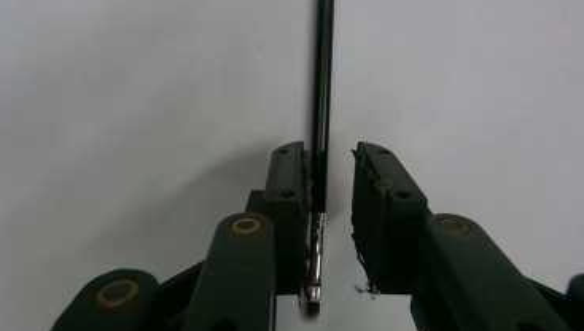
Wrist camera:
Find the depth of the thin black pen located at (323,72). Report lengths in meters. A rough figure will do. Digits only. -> 0.11
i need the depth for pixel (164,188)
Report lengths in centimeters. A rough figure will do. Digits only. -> 11
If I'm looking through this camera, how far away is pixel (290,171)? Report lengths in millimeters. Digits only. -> 84
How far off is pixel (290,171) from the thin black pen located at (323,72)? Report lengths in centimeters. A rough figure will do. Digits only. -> 5
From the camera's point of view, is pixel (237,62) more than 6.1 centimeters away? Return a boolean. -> True
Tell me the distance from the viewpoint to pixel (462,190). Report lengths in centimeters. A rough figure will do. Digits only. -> 12
